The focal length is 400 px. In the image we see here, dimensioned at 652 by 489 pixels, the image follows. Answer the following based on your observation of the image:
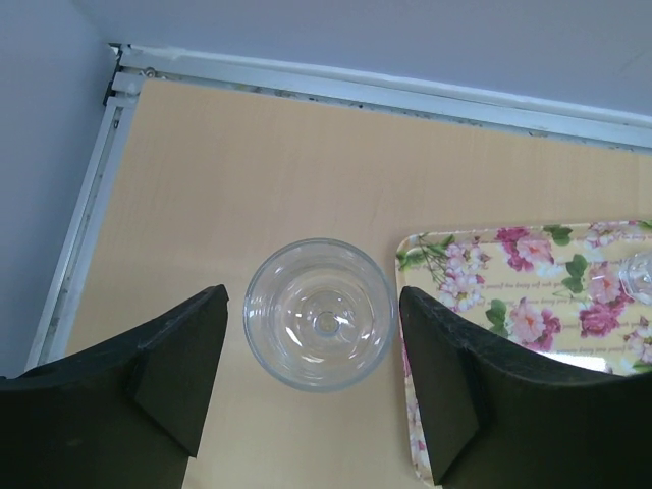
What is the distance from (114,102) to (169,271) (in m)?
0.206

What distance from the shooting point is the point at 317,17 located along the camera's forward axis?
355 mm

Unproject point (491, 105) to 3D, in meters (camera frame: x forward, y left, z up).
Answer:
(0.412, -0.169, 0.151)

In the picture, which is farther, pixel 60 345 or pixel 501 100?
pixel 501 100

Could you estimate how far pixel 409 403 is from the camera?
341mm

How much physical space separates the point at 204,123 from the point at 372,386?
0.302 meters

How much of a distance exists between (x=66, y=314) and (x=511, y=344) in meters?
0.417

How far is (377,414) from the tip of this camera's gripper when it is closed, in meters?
0.235

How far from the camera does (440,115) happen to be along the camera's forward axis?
409mm

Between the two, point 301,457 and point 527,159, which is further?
point 527,159

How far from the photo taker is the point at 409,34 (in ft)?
1.162

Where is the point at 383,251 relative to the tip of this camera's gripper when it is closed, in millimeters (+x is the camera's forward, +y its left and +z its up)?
(222, -57, 15)

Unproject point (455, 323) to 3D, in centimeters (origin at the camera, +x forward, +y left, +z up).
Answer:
(10.3, -3.3, -1.9)

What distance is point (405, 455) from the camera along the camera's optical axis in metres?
0.336

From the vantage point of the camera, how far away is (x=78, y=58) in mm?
402

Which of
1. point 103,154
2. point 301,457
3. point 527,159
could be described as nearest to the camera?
point 301,457

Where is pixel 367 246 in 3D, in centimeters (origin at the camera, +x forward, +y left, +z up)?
(37.3, -3.6, 0.4)

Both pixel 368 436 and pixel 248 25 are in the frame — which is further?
pixel 248 25

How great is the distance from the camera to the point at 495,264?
1.193 feet

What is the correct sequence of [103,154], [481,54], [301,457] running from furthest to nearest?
[103,154] → [481,54] → [301,457]

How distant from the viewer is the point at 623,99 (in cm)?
38.3

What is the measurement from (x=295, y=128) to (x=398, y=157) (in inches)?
4.19

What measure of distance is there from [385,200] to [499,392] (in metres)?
0.328

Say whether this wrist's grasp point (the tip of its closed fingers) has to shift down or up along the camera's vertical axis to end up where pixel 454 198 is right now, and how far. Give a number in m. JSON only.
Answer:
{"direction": "up", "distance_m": 0.066}

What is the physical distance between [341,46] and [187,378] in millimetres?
366

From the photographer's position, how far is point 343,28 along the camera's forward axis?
361mm

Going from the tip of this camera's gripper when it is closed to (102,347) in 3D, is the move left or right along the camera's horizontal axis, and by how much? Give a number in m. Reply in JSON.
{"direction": "left", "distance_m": 0.045}
